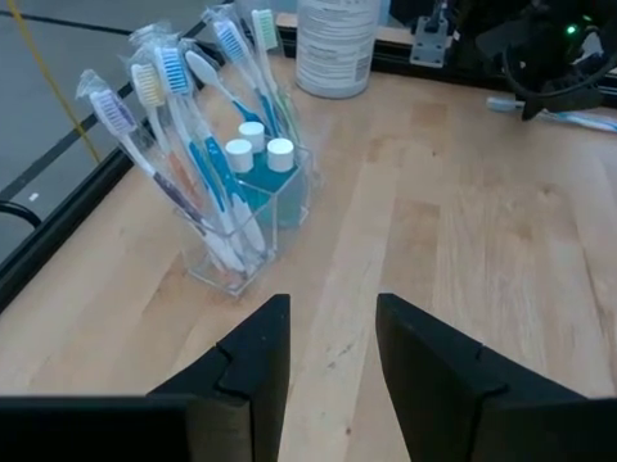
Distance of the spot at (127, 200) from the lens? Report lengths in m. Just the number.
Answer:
0.437
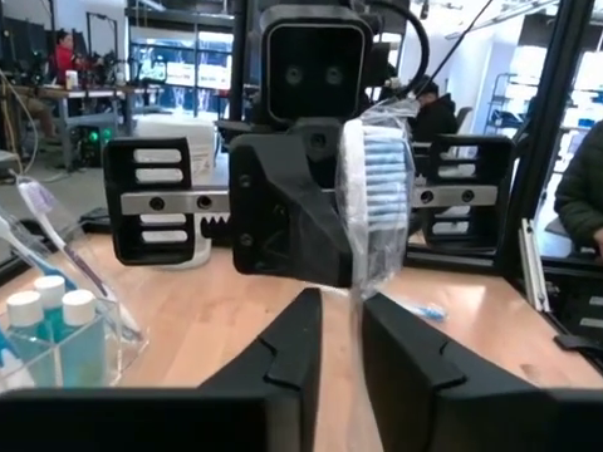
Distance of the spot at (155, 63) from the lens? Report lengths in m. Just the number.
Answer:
4.713
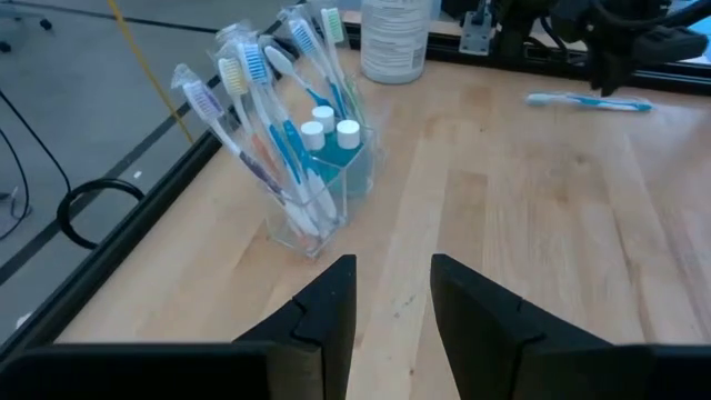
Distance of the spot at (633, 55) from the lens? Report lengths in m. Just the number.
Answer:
0.373
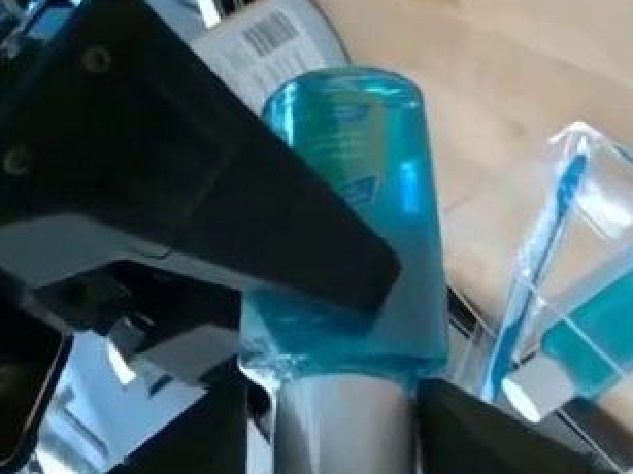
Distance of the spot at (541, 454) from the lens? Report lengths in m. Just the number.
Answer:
0.076
